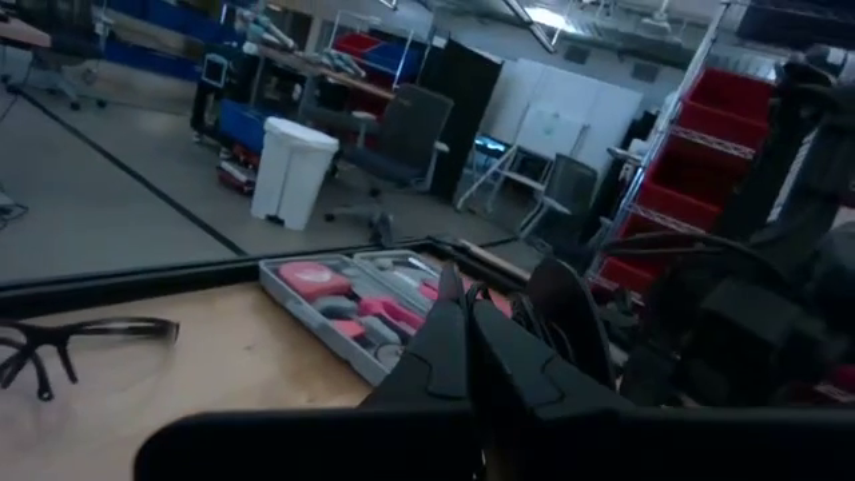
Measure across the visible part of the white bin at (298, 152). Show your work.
Actual span: about 37.4 cm
Edge pixels: (261, 165), (320, 185)
Span in pixels = sqrt((320 - 261)^2 + (185 - 165)^2) = 62 px
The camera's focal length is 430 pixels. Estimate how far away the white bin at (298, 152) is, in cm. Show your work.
Distance from the camera = focal length * actual span / span in pixels = 430 * 37.4 / 62 = 259.4 cm
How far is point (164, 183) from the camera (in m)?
2.687
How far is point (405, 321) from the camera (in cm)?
42.7
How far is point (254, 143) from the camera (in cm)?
298.4
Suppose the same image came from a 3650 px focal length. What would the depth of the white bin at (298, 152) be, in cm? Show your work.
Distance from the camera = focal length * actual span / span in pixels = 3650 * 37.4 / 62 = 2201.8 cm
